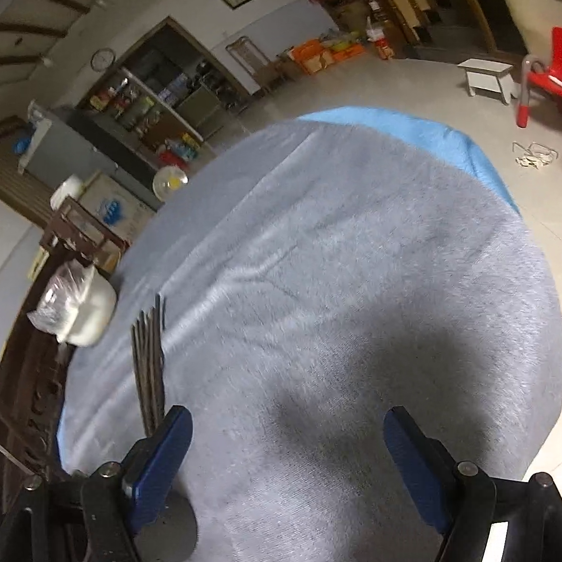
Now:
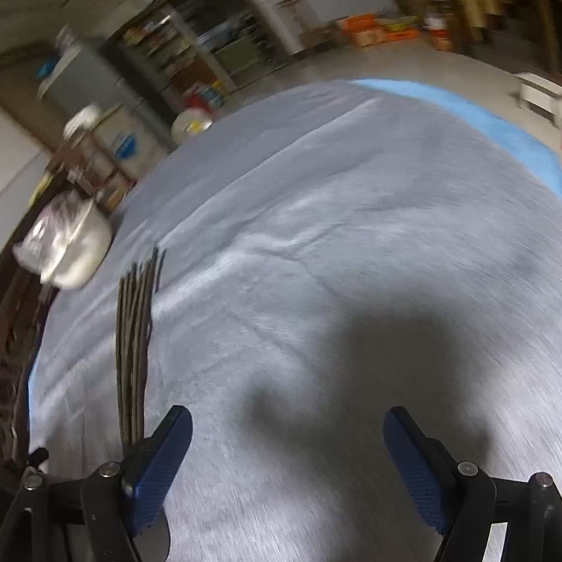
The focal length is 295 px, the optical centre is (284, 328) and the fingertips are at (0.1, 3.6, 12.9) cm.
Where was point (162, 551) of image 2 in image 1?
[190, 541]
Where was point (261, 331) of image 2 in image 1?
[248, 339]
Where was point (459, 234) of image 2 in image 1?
[387, 229]
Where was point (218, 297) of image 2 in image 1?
[212, 322]
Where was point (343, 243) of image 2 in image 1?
[300, 259]
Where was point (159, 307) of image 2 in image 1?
[168, 342]
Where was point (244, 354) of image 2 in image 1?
[237, 359]
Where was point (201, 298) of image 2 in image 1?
[200, 326]
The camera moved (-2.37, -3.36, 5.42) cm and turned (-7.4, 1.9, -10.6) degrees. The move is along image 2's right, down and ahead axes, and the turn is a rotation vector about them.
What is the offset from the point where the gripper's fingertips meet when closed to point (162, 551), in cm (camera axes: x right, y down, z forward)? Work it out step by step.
Same point in image 1: (190, 541)
Lens distortion: too large to triangulate
Depth ≈ 16.0 cm
Right of the camera ≈ -9.2 cm
Down from the camera ≈ 16.7 cm
Offset = (right, down, depth) - fingertips = (-9.2, 16.7, 16.0) - (0.1, 3.6, 12.9) = (-9.3, 13.1, 3.1) cm
Is that point where the fingertips would close? no
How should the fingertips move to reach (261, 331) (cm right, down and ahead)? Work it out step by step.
Same point in image 1: (248, 339)
Lens distortion: small
Without the rotation = (248, 339) rotated by (7.4, -1.9, 10.6) degrees = (240, 293)
Disparity in y = 293 - 331 = -38 px
Pixels from centre = 293 - 328 = -35 px
Depth = (focal length · move down - pixels from centre · move ahead) / disparity = (295 · (-3.36) - (-35) · 5.42) / (-38) = (-991.2 - (-189.7)) / (-38) = -801.5 / (-38) = 21.1 cm
Right of the camera = (x - centre x) · depth / focal length = (261 - 284) · 21.1 / 295 = -1.6 cm
Down from the camera = (y - centre y) · depth / focal length = (331 - 328) · 21.1 / 295 = 0.2 cm
Offset = (right, down, depth) - fingertips = (-1.6, 0.2, 21.1) - (0.1, 3.6, 12.9) = (-1.7, -3.4, 8.2) cm
Is that point where the fingertips would close? no
